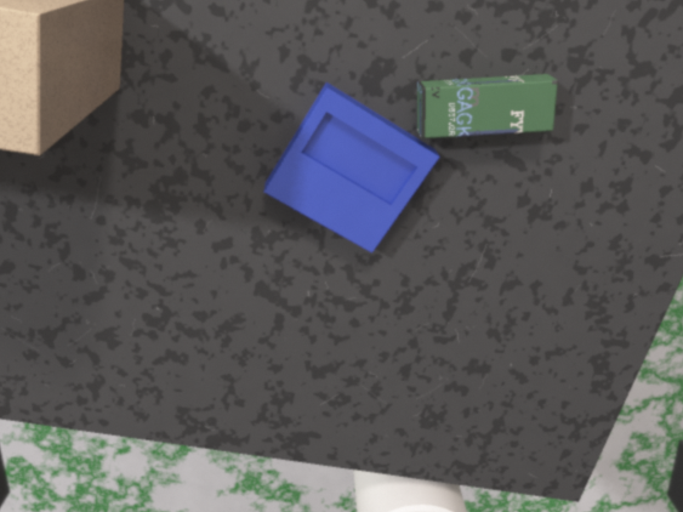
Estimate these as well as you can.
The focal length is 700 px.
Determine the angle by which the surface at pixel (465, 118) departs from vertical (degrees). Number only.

90

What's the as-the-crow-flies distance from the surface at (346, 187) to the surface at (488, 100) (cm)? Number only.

9.6

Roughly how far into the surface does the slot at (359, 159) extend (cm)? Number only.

0.5

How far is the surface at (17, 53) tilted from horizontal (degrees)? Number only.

0

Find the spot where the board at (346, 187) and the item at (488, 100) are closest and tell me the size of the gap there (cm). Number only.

0.4

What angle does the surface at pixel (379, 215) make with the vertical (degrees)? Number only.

90

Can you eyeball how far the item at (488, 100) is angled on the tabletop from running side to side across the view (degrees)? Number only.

2

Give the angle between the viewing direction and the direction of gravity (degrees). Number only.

25

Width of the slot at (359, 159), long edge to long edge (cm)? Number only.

2.9

